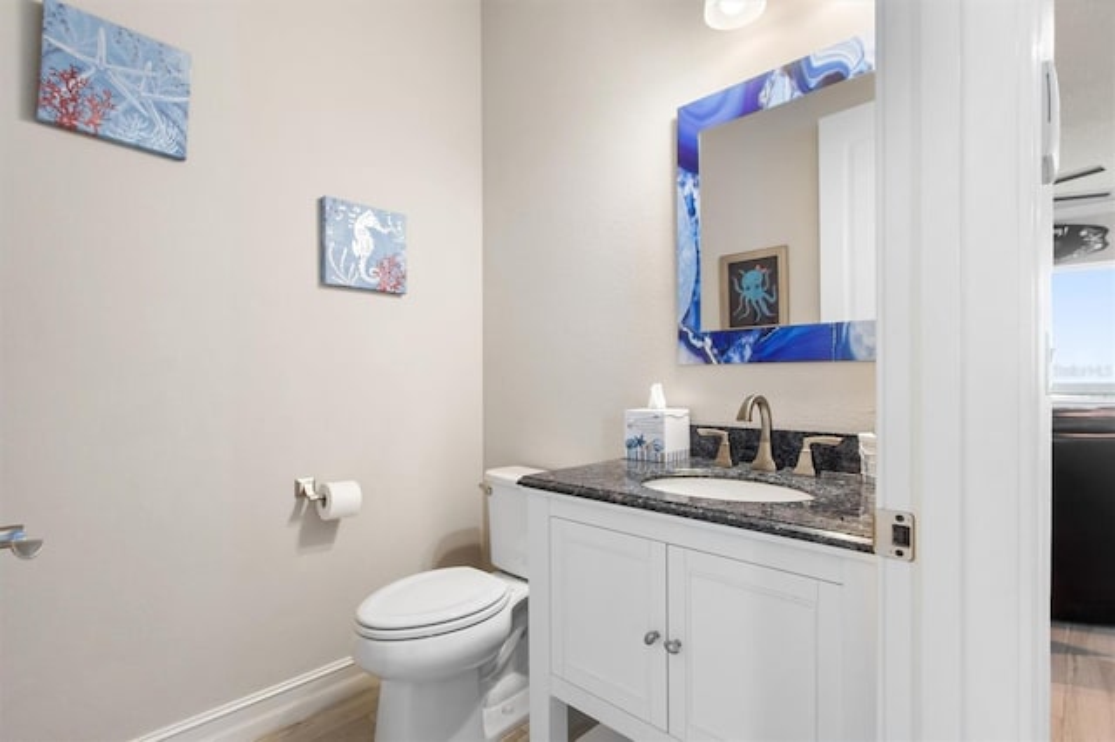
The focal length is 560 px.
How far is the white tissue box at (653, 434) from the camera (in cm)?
161.5
